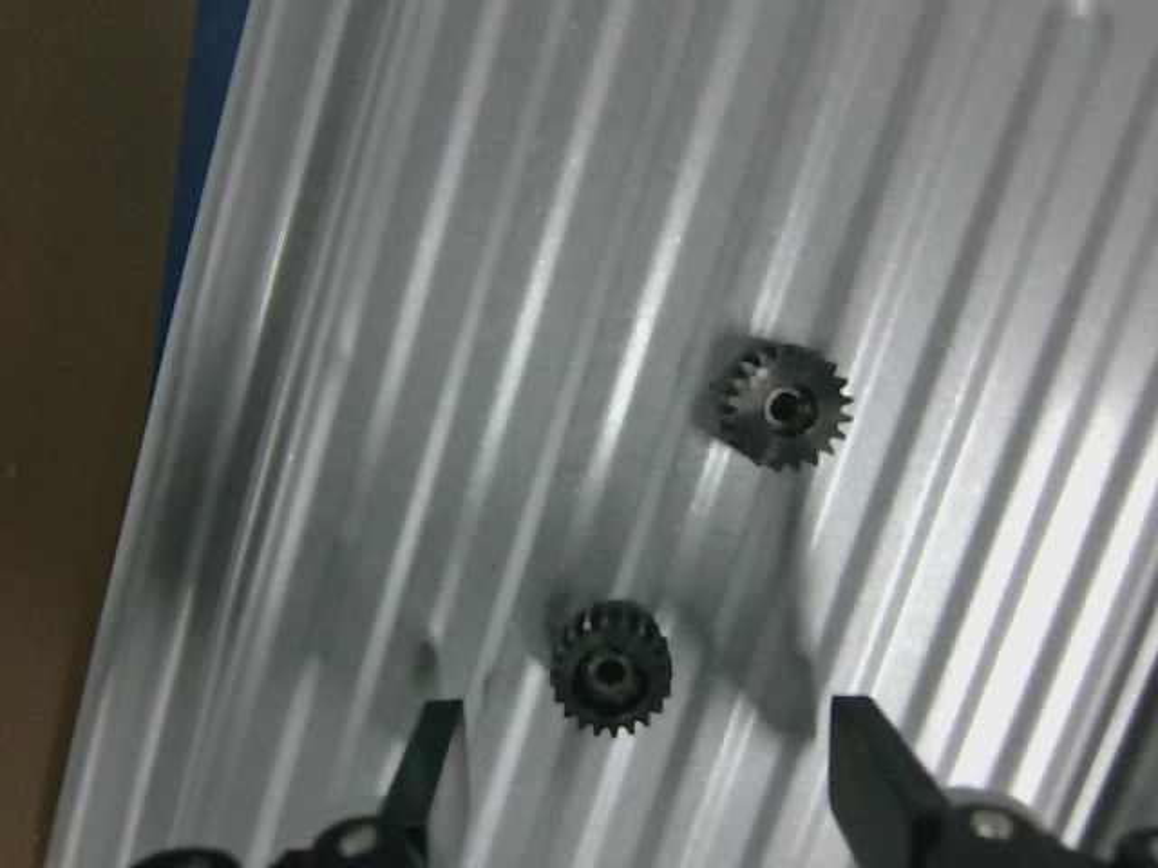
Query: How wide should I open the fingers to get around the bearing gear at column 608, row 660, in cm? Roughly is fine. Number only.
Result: 2
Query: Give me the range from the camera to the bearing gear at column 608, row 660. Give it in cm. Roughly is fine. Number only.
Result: 15
